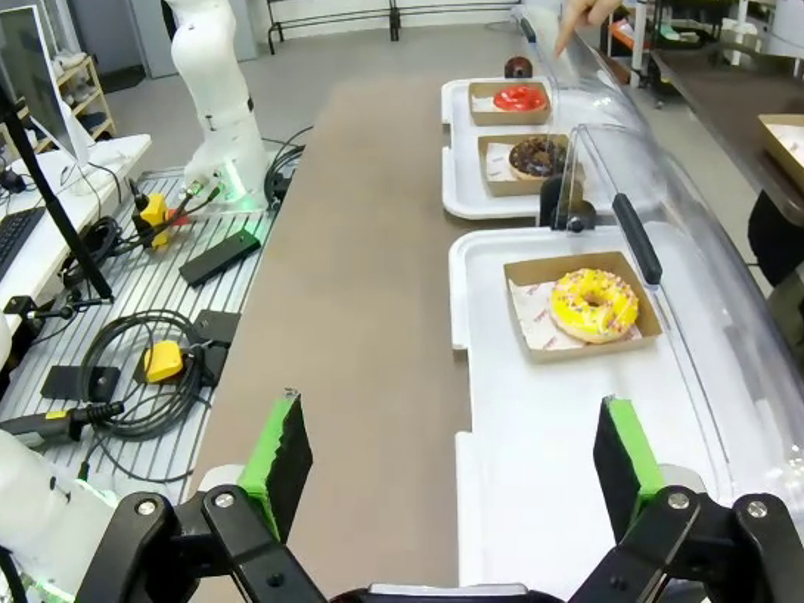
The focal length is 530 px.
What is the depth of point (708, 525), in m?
0.08
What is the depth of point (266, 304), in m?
0.63
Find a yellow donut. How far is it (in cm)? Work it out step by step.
Location: (593, 304)
Opposite edges: (555, 286), (632, 324)
Size in the image = √((632 − 555)² + (324 − 286)²) = 86 px
Physical size ≈ 9.1 cm
Depth = focal length × physical size ÷ size in the image = 530 × 9.1 ÷ 86 = 56.1 cm
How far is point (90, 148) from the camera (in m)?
1.19
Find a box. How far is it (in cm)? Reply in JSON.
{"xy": [531, 272], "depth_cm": 59.7}
